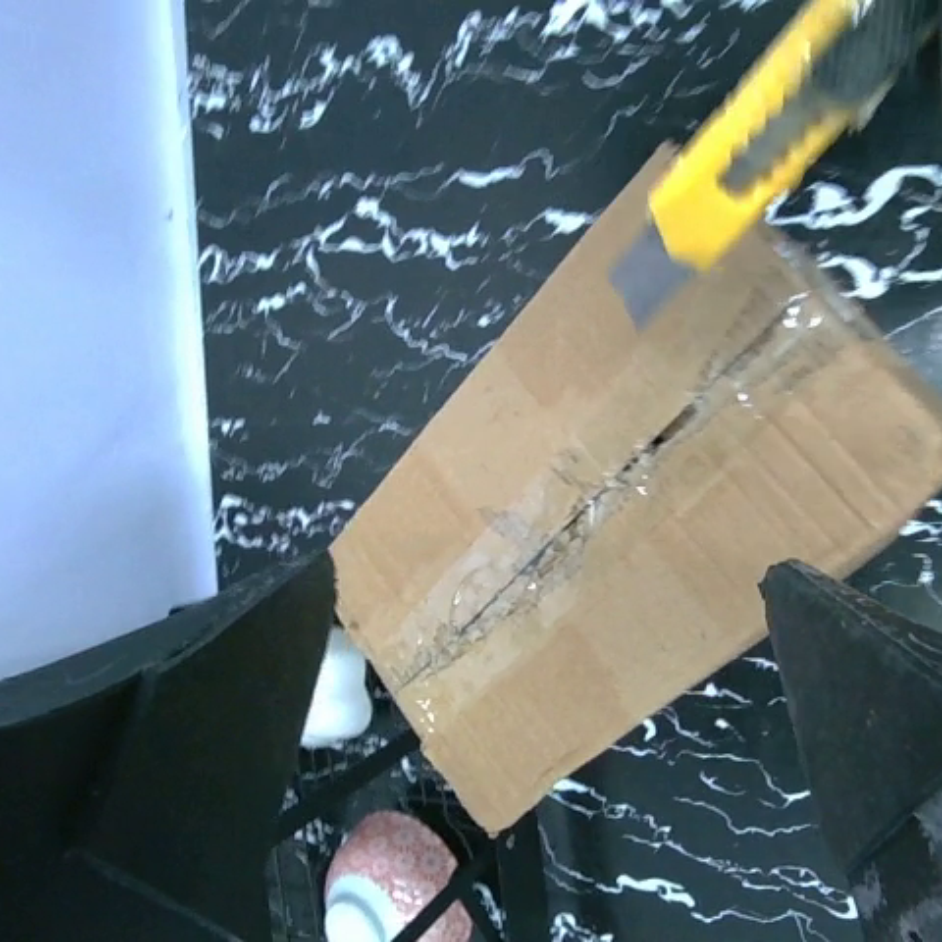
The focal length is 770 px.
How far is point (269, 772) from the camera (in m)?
0.12
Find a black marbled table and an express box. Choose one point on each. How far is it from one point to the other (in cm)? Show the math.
Black marbled table: at (418, 197), depth ≈ 52.9 cm
Express box: at (652, 532), depth ≈ 28.0 cm
Difference in the image plane ≈ 25.1 cm
Depth difference = 52.9 − 28.0 = 24.9 cm
Straight-line distance = √(difference in the image plane² + depth difference²) = √(25.1² + 24.9²) = 35.4 cm
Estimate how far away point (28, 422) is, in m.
0.54
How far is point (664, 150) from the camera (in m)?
0.27
